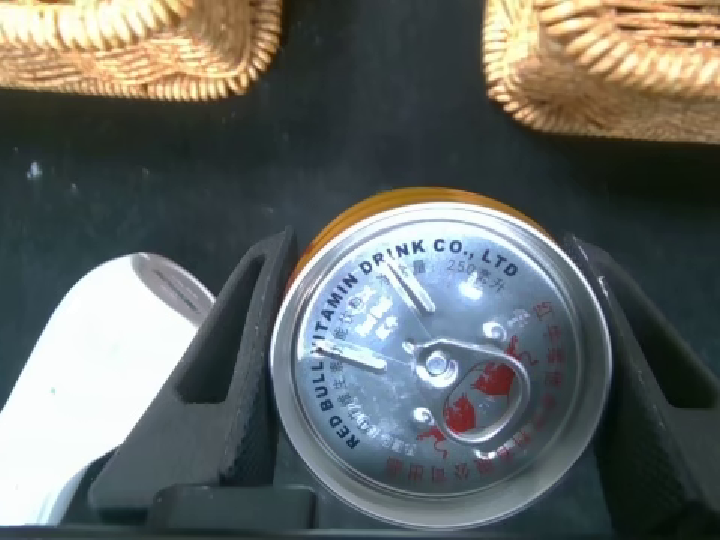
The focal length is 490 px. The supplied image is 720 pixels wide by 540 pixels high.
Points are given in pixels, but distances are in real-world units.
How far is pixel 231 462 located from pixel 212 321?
1.50 inches

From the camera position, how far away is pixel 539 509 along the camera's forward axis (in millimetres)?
180

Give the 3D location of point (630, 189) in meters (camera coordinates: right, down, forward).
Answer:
(0.093, -0.027, 0.161)

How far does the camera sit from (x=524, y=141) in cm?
16.2

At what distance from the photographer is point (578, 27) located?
0.306 ft

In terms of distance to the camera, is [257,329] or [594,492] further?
[594,492]

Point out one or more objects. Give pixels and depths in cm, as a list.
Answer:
- gold can (440, 366): 9.3 cm

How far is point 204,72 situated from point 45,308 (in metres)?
0.109

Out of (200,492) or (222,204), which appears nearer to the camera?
(200,492)

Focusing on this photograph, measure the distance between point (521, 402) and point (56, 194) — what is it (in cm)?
17.6

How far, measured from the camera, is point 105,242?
183 millimetres

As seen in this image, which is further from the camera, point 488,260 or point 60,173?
point 60,173

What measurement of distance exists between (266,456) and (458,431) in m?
0.038

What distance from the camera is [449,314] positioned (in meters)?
0.093

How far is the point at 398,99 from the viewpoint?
166mm

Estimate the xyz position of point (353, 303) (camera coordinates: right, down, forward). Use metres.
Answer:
(-0.001, 0.007, 0.094)

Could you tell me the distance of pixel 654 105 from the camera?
0.125 meters

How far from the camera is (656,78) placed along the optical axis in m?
0.092
